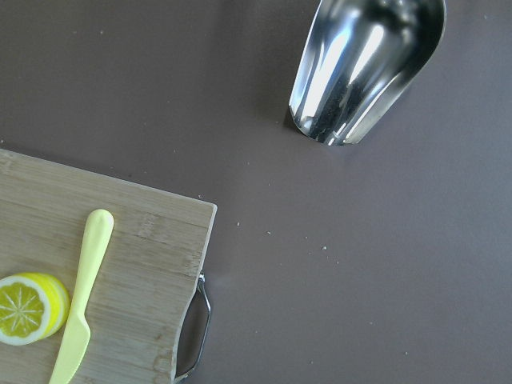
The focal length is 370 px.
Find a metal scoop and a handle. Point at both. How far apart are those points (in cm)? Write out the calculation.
Metal scoop: pixel (366, 48), depth ~ 30.6 cm
Handle: pixel (100, 220), depth ~ 31.3 cm
Gap across the image ~ 26.5 cm
Depth gap = 31.3 - 30.6 = 0.7 cm
Total distance = sqrt(gap across the image**2 + depth gap**2) = sqrt(26.5**2 + 0.7**2) = 26.5 cm
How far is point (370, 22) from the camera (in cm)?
30.5
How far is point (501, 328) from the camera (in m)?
0.34
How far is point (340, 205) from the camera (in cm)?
33.5
